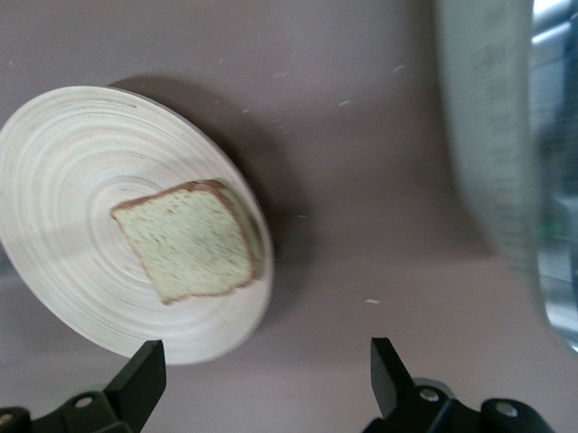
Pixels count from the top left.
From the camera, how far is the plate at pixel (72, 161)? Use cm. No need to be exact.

34

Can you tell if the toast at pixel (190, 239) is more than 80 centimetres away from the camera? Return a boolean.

false

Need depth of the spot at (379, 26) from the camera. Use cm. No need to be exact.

26

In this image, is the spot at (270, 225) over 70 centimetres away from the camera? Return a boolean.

false

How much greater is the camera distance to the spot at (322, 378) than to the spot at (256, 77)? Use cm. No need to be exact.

11

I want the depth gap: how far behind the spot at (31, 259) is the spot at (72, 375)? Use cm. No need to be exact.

13

